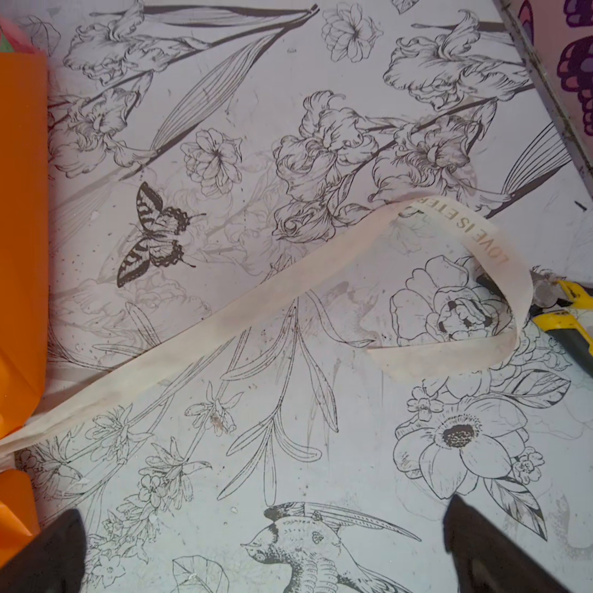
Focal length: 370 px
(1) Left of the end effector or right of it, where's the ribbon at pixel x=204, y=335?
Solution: The ribbon at pixel x=204, y=335? left.
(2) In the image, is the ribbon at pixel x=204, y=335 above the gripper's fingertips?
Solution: Yes.
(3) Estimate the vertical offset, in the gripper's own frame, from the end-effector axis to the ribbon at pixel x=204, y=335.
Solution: The gripper should go 5.8 centimetres down.
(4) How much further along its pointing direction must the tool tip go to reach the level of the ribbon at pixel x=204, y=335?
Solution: Looks like 20.0 centimetres.
